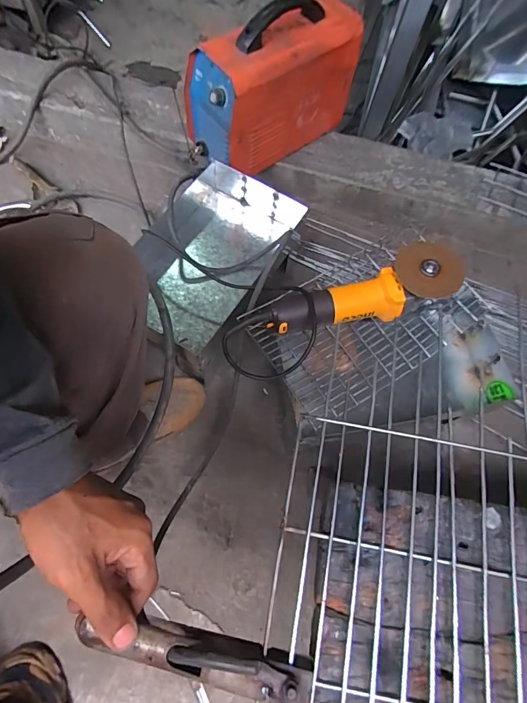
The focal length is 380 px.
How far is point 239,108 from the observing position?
677mm

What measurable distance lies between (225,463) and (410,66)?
1485 millimetres

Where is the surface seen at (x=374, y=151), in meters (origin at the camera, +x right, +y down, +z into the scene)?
(0.255, -0.458, 0.896)

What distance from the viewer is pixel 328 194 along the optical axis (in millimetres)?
884

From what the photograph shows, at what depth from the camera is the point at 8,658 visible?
53.5 centimetres

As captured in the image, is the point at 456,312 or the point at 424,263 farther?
the point at 456,312

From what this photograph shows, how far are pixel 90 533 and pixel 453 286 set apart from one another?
0.541 metres

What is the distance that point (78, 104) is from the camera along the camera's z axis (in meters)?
0.871

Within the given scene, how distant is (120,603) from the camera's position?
24.5 centimetres

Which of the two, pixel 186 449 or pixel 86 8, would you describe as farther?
pixel 86 8

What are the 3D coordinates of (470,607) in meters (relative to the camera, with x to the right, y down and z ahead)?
(0.157, 0.195, 0.282)

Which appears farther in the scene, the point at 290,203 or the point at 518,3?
the point at 518,3

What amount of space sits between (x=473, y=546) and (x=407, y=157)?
2.783ft

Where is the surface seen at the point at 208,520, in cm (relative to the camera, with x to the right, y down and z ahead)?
(-9.8, 30.1, 65.5)

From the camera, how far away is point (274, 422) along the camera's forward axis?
733 mm

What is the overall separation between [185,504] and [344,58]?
86.1 cm

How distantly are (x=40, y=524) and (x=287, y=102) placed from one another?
777mm

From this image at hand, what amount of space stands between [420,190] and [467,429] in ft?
1.704

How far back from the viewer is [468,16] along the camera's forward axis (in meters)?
1.256

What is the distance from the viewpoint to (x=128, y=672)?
1.826ft

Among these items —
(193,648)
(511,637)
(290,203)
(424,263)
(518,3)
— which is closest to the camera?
(193,648)

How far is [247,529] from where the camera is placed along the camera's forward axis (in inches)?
25.78

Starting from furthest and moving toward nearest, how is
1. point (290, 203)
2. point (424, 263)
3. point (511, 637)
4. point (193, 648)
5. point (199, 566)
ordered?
point (290, 203)
point (199, 566)
point (424, 263)
point (511, 637)
point (193, 648)
